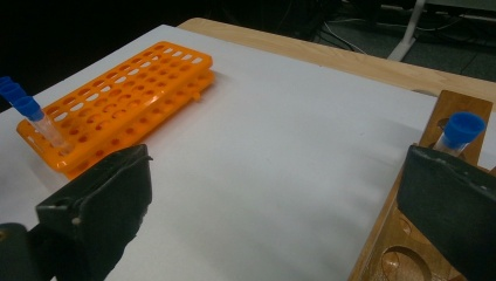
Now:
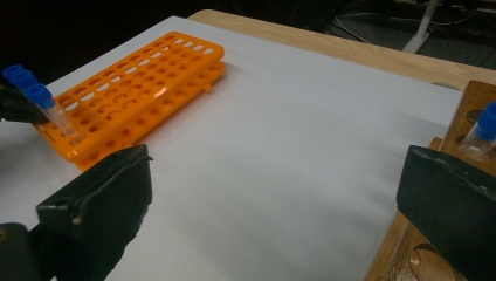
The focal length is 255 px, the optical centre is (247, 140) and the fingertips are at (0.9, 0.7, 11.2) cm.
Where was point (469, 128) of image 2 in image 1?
[438, 136]
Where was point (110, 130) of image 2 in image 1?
[100, 140]
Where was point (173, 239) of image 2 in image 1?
[168, 242]
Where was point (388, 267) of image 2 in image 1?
[363, 269]
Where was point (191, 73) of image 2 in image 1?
[180, 82]
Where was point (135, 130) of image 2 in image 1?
[124, 139]
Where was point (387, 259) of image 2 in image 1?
[364, 261]
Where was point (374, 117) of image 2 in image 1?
[358, 124]
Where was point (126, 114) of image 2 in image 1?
[116, 123]
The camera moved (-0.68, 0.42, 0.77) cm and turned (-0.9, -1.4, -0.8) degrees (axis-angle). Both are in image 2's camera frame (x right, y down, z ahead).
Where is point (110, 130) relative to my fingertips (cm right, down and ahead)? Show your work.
Match in image 1: (100, 140)
Lens distortion: small
Without the rotation = (100, 140) rotated by (0.9, 1.4, 0.8) degrees = (108, 134)
Shift in y = 134 − 130 = 4 px, too small to triangulate
Depth by eye ≈ 27.9 cm
Right of the camera = (x − centre x) × depth / focal length = (110 − 247) × 27.9 / 255 = -15.0 cm
Down from the camera = (y − centre y) × depth / focal length = (130 − 140) × 27.9 / 255 = -1.1 cm
From the fingertips = (right, down, depth) − fingertips = (-15.0, -1.1, 27.9) − (0.9, 0.7, 11.2) = (-15.9, -1.8, 16.7) cm
Between the fingers? no
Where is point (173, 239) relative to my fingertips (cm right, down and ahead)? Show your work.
Match in image 1: (168, 242)
Lens distortion: small
Without the rotation = (168, 242) rotated by (0.9, 1.4, 0.8) degrees = (174, 236)
Shift in y = 236 − 239 = -3 px, too small to triangulate
Depth by eye ≈ 23.7 cm
Right of the camera = (x − centre x) × depth / focal length = (173 − 247) × 23.7 / 255 = -6.9 cm
Down from the camera = (y − centre y) × depth / focal length = (239 − 140) × 23.7 / 255 = 9.2 cm
From the fingertips = (right, down, depth) − fingertips = (-6.9, 9.2, 23.7) − (0.9, 0.7, 11.2) = (-7.8, 8.5, 12.5) cm
Between the fingers? no
